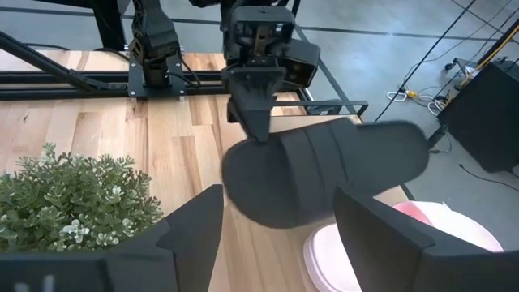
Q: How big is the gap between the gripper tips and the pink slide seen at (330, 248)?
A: 28.0 centimeters.
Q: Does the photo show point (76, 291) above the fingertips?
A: No.
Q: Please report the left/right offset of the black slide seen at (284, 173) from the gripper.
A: Right: 1.7 centimeters.
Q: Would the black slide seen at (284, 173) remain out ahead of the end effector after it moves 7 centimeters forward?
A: Yes.
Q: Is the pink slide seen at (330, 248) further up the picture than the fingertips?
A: No.
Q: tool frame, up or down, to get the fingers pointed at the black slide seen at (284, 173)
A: Down.
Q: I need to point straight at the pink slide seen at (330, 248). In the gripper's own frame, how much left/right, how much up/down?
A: Right: 8.8 centimeters / down: 19.3 centimeters.
